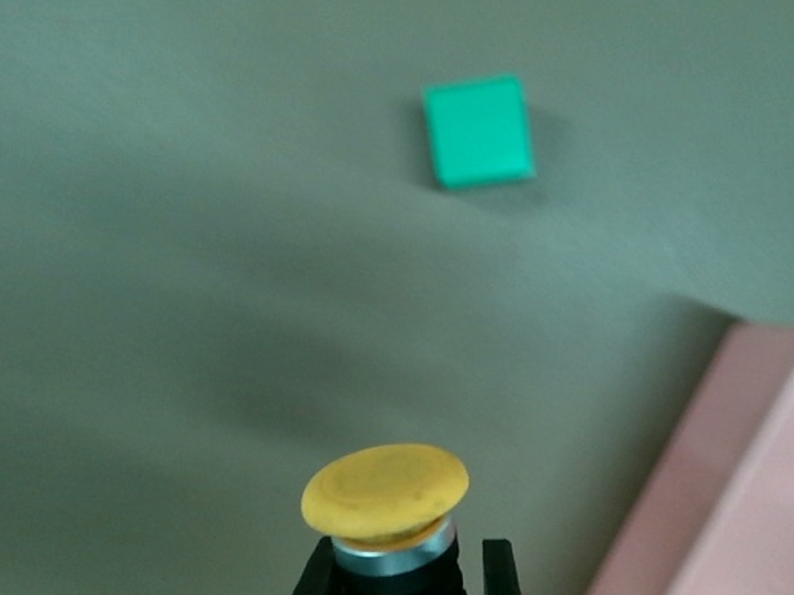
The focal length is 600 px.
Should the green cube at x=475, y=118 go down or up in the frame in order to reach the pink tray at x=779, y=540? Answer in JSON. -> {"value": "down"}
Horizontally, relative to the pink tray at x=779, y=540, is the green cube at x=475, y=118 left or right in the picture? Answer in JSON. -> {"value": "left"}
